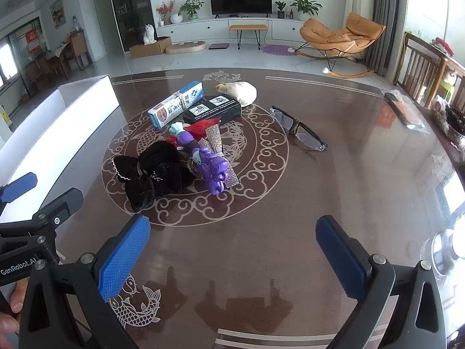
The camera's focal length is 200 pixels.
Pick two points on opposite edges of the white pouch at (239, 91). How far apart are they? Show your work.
Actual size ≈ 7.5 cm
Edge pixels: (226, 83), (254, 101)
Apparent size = √((254 − 226)² + (101 − 83)²) = 33 px
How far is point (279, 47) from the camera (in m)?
2.243
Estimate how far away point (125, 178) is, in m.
0.263
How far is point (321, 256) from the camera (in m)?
0.205
